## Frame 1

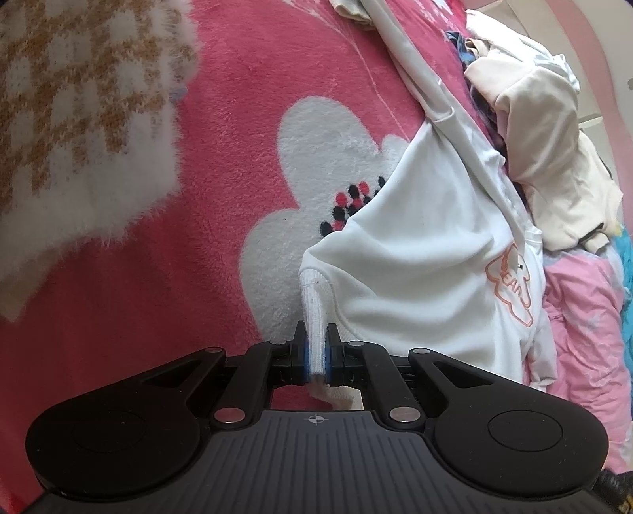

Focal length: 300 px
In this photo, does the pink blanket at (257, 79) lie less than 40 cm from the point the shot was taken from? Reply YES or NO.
YES
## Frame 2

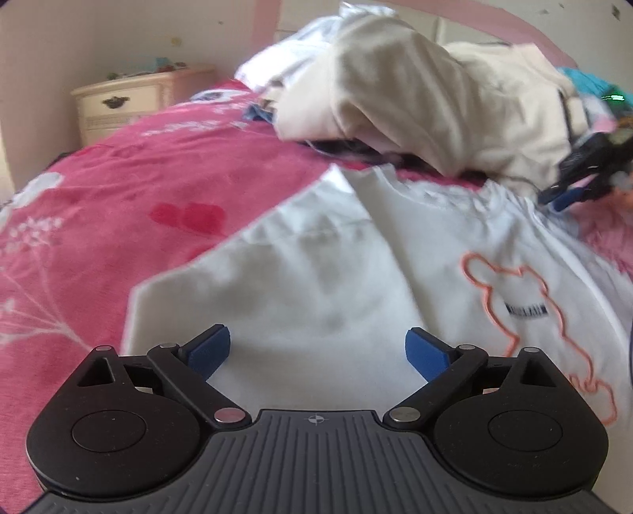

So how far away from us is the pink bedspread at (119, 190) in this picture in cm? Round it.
25 cm
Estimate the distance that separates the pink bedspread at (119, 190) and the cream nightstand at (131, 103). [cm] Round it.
92 cm
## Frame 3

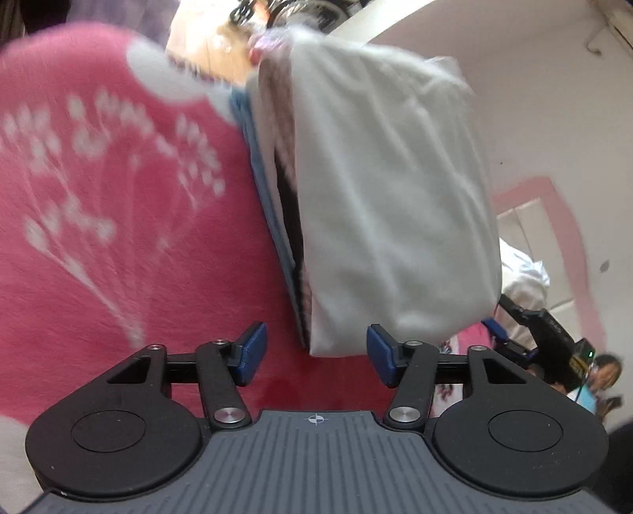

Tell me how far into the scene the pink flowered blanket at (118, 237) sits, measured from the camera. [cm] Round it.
13 cm
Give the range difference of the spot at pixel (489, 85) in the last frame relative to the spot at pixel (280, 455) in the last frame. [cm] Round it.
136 cm
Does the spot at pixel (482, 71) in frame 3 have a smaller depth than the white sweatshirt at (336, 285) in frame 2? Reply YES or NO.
NO
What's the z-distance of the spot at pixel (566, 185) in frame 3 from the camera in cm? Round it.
123 cm
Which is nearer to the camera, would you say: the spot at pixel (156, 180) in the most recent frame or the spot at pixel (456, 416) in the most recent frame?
the spot at pixel (456, 416) in the most recent frame
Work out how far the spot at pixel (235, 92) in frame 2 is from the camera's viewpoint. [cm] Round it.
66 cm
